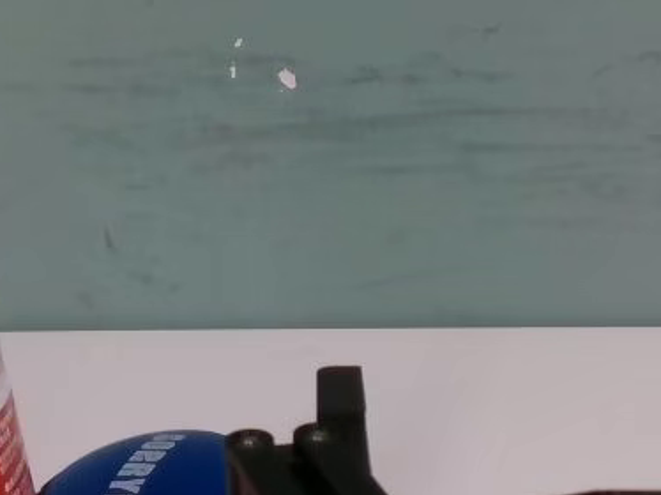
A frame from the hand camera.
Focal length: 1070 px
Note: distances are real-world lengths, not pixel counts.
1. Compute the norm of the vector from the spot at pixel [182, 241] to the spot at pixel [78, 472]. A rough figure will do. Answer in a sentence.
The spot at pixel [182, 241] and the spot at pixel [78, 472] are 220 millimeters apart.
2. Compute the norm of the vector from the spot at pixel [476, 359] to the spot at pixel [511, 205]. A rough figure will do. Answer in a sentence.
The spot at pixel [476, 359] and the spot at pixel [511, 205] are 72 millimeters apart.
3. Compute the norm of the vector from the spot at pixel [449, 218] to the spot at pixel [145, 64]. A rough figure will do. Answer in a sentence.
The spot at pixel [449, 218] and the spot at pixel [145, 64] are 162 millimeters apart.
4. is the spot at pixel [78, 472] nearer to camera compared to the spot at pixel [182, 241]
Yes.
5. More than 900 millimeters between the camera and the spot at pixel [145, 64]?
No.
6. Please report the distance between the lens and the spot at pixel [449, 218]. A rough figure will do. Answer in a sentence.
By my estimate, the spot at pixel [449, 218] is 497 millimeters from the camera.
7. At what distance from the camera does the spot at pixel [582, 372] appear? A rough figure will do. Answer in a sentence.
The range from the camera to the spot at pixel [582, 372] is 431 millimeters.
